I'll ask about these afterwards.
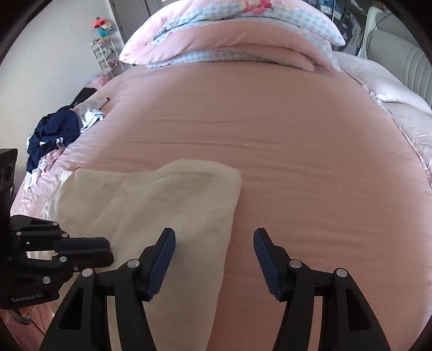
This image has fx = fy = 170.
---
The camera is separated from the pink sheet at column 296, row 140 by 21.7cm.
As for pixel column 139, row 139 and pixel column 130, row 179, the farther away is pixel column 139, row 139.
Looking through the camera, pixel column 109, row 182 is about 20.8cm away.
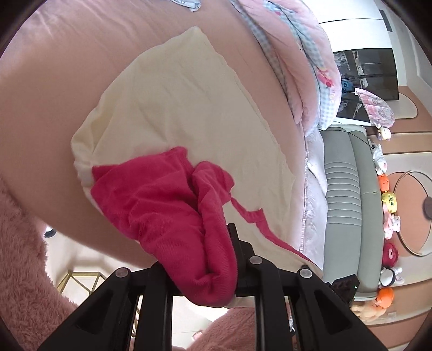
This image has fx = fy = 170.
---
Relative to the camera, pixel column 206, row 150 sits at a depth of 24.4cm.
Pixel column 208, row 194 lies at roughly 11.4cm from the camera.
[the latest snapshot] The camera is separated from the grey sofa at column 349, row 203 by 90.5cm.
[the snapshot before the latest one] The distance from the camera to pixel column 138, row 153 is 25.7cm.
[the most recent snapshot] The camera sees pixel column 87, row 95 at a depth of 11.6cm.
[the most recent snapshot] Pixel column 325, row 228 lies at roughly 91.7cm from the camera.
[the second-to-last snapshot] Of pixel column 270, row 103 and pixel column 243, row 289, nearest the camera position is pixel column 243, row 289.
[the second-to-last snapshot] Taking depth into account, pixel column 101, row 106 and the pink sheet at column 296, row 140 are 66.9cm apart.
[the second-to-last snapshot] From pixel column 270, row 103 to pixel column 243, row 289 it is 31.0cm.
